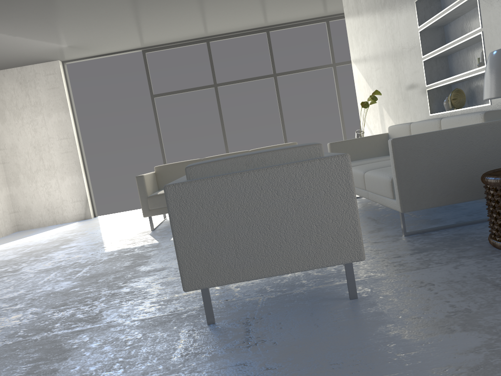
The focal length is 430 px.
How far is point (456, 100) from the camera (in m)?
3.492
